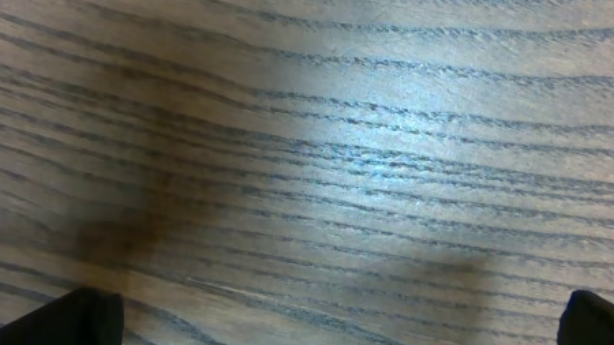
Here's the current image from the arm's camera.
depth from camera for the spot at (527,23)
11.5 cm.
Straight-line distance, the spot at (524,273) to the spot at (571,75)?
5.6 cm.
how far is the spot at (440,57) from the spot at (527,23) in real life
2.6 cm.
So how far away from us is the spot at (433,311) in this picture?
11.9 cm.
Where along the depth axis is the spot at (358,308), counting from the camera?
11.7 cm.
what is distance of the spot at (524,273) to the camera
12.1 cm.
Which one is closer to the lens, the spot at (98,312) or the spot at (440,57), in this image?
The spot at (98,312).
